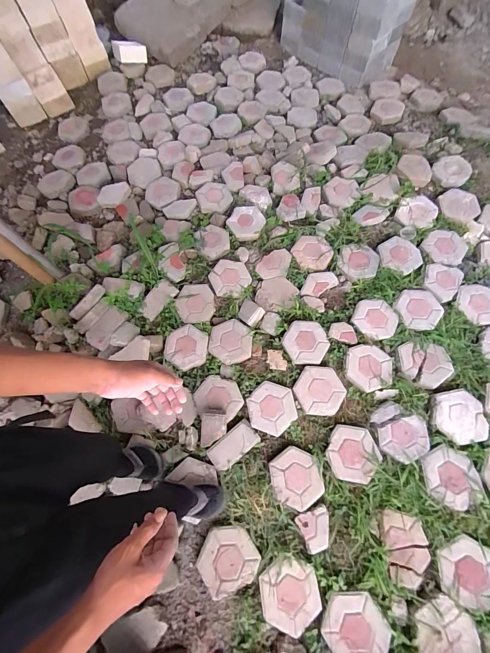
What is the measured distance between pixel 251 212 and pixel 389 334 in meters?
0.96

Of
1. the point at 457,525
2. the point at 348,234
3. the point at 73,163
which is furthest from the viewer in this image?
the point at 73,163

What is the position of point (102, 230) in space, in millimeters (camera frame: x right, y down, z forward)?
(-805, -555, 1622)

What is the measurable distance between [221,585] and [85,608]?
91.9 cm

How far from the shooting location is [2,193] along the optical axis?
1.72 m

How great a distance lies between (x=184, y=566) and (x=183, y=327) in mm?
906

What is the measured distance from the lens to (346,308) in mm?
1506

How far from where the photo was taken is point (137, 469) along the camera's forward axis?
3.903 feet

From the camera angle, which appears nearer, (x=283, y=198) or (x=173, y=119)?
(x=283, y=198)

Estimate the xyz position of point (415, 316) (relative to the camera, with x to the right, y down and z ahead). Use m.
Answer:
(0.802, -0.063, 1.455)

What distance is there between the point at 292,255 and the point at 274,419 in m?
0.82

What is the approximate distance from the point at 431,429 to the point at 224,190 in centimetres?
155.6

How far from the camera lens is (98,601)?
1.223 ft

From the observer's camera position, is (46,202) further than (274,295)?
Yes

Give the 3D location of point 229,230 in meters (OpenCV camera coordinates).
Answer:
(-0.090, -0.544, 1.621)

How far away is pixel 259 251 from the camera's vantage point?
1.61 meters

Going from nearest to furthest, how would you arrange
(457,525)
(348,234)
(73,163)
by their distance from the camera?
(457,525) → (348,234) → (73,163)

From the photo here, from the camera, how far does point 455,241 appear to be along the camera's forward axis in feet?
5.19

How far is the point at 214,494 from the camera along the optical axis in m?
1.16

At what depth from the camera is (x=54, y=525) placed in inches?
21.84

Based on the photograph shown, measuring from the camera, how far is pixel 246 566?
3.679 ft

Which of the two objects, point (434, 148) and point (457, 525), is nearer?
point (457, 525)

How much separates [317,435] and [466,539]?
0.57 meters
